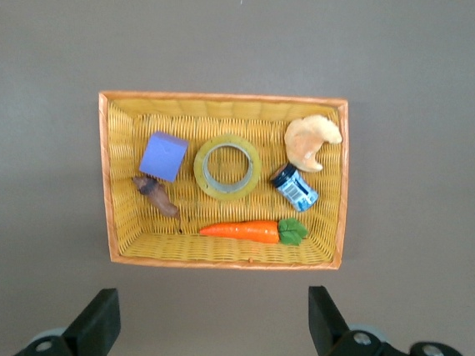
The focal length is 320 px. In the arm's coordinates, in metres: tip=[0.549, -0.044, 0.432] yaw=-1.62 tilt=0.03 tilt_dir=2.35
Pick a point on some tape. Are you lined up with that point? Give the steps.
Tape: at (223, 192)
Spot straight below the gripper: (232, 175)
Gap right in the image: about -0.015 m
Gap up in the image: about -0.024 m
Image right, in the arm's axes = (cos(yaw), sin(yaw)) = (cos(-1.62), sin(-1.62)) = (-0.049, -0.999)
Image up, in the arm's axes = (-sin(yaw), cos(yaw)) = (0.999, -0.049)
Move = gap right * image right + gap up * image up = -0.015 * (-0.049, -0.999) + (-0.024) * (0.999, -0.049) = (-0.023, 0.016) m
Goal = tip + move = (0.549, -0.044) + (-0.023, 0.016) = (0.526, -0.028) m
Distance to move = sqrt((-0.023)^2 + 0.016^2) = 0.028 m
Lined up (within 0.02 m)? 0.028 >= 0.02, so no
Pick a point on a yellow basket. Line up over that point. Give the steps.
Yellow basket: at (144, 238)
Spot straight below the gripper: (232, 175)
Gap right in the image: about -0.160 m
Gap up in the image: about -0.109 m
Image right, in the arm's axes = (cos(yaw), sin(yaw)) = (cos(-1.62), sin(-1.62)) = (-0.049, -0.999)
Image up, in the arm's axes = (-sin(yaw), cos(yaw)) = (0.999, -0.049)
Move = gap right * image right + gap up * image up = -0.160 * (-0.049, -0.999) + (-0.109) * (0.999, -0.049) = (-0.101, 0.165) m
Goal = tip + move = (0.549, -0.044) + (-0.101, 0.165) = (0.448, 0.121) m
Distance to move = sqrt((-0.101)^2 + 0.165^2) = 0.193 m
Lined up before the move (within 0.02 m)? 0.193 >= 0.02, so no
